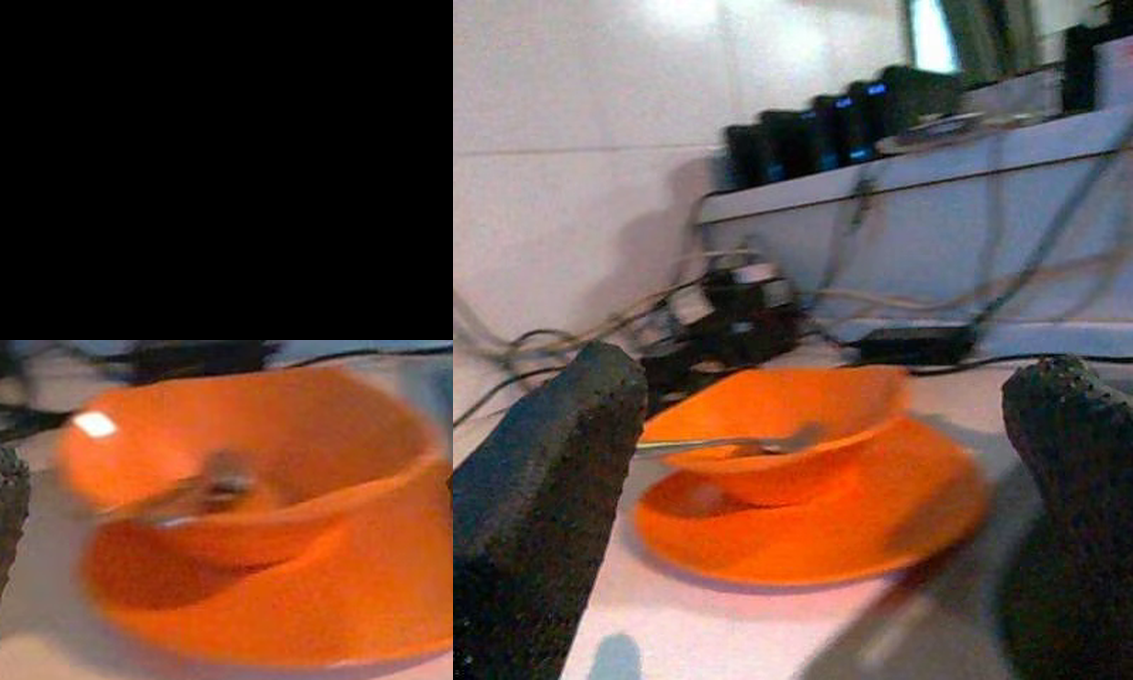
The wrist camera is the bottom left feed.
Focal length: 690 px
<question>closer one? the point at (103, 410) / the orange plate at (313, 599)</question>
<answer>the orange plate at (313, 599)</answer>
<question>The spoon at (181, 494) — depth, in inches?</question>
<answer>14.3 in</answer>
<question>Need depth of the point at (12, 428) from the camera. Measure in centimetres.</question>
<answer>52.6 cm</answer>
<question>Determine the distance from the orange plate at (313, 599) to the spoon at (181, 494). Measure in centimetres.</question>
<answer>9.0 cm</answer>
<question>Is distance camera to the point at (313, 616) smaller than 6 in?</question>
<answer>no</answer>
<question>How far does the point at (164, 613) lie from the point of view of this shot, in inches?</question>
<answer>12.0 in</answer>
